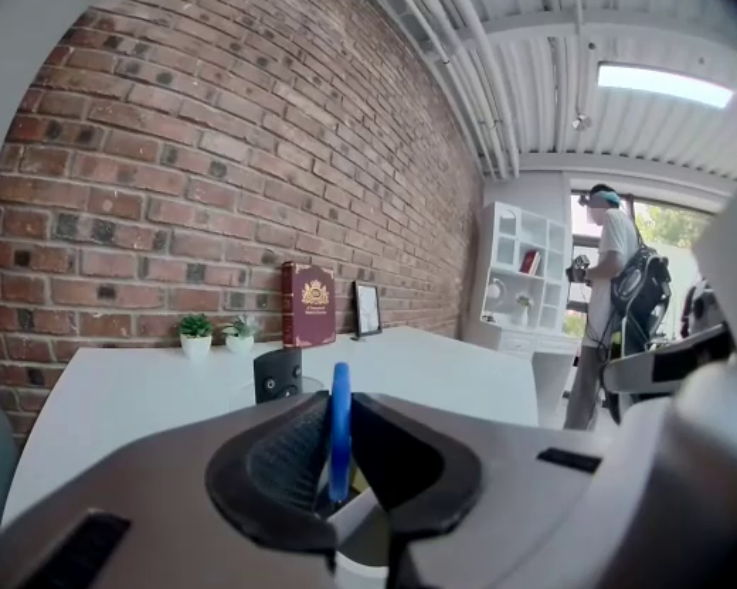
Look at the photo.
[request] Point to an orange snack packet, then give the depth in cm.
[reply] Not in the image.
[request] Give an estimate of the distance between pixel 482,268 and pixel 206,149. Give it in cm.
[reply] 242.8 cm.
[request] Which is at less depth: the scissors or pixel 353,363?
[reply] Not visible.
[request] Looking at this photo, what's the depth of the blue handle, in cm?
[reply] 9.0 cm.
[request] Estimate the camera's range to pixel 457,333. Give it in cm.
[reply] 238.2 cm.
